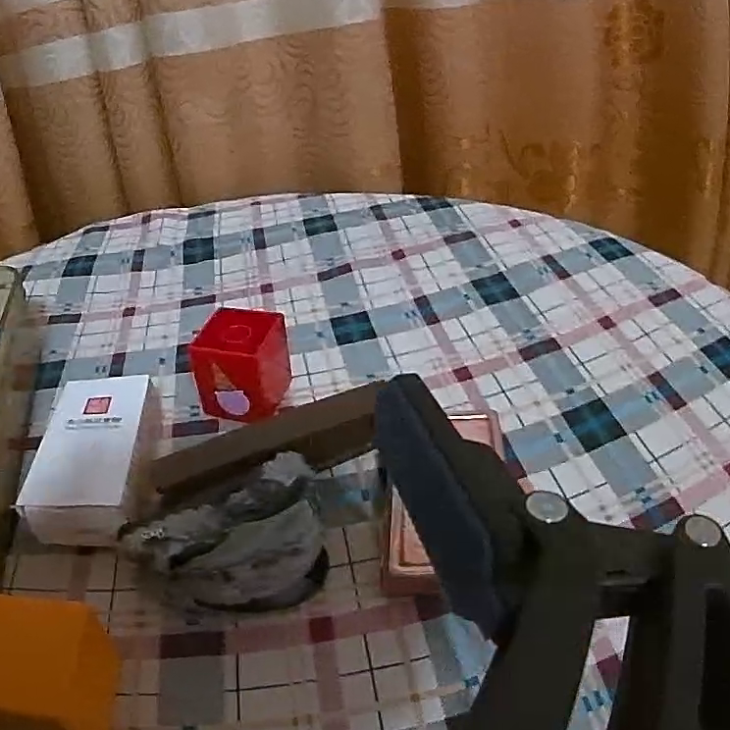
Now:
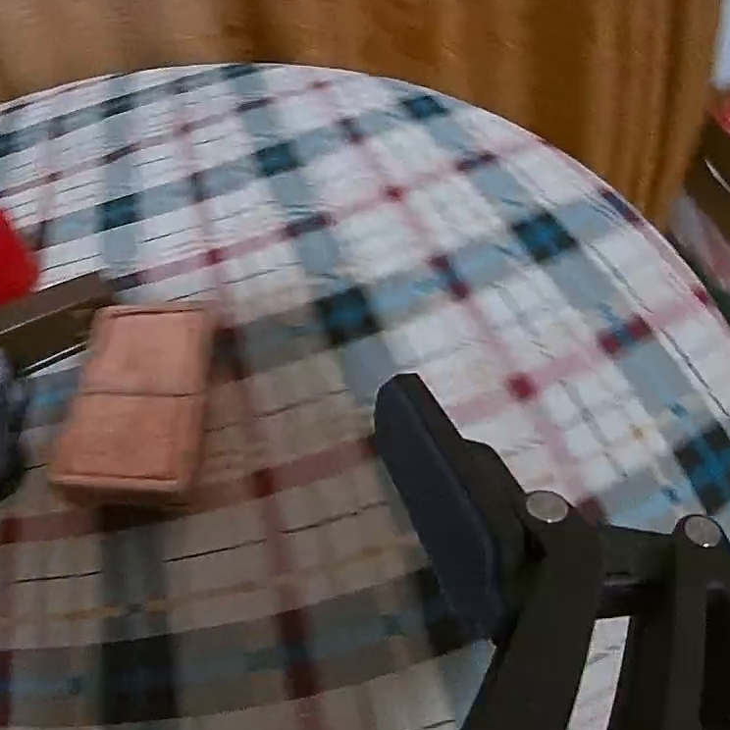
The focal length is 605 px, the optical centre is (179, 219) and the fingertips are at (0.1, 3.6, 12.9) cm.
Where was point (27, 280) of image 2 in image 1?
[285, 386]
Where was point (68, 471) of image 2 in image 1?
[404, 563]
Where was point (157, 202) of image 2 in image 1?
[392, 321]
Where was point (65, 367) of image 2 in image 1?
[351, 469]
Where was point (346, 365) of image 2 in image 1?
[603, 464]
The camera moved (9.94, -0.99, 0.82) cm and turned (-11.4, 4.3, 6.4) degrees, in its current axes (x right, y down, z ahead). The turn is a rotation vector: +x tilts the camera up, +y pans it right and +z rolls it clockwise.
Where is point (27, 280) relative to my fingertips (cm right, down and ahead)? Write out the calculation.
Match in image 1: (285, 386)
Lens distortion: small
Without the rotation = (285, 386) rotated by (11.4, -4.3, -6.4) degrees = (247, 251)
Disparity in x = 247 − 27 = 220 px
Pixels from centre = 247 − 179 = 68 px
Depth = (focal length × move right − pixels from centre × move ahead) / disparity = (605 × 9.94 − 68 × 0.82) / 220 = (6013.7 − 55.76) / 220 = 5957.94 / 220 = 27.1 cm
Right of the camera = (x − centre x) × depth / focal length = (27 − 179) × 27.1 / 605 = -6.8 cm
Down from the camera = (y − centre y) × depth / focal length = (280 − 219) × 27.1 / 605 = 2.7 cm
From the fingertips = (right, down, depth) − fingertips = (-6.8, 2.7, 27.1) − (0.1, 3.6, 12.9) = (-6.9, -0.9, 14.2) cm
Between the fingers? no
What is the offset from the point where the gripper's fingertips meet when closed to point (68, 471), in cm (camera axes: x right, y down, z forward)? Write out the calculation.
Match in image 1: (404, 563)
Lens distortion: too large to triangulate
Depth ≈ 16.7 cm
Right of the camera ≈ -3.3 cm
Down from the camera ≈ 7.5 cm
From the fingertips = (right, down, depth) − fingertips = (-3.3, 7.5, 16.7) − (0.1, 3.6, 12.9) = (-3.4, 3.9, 3.8) cm
Between the fingers? no
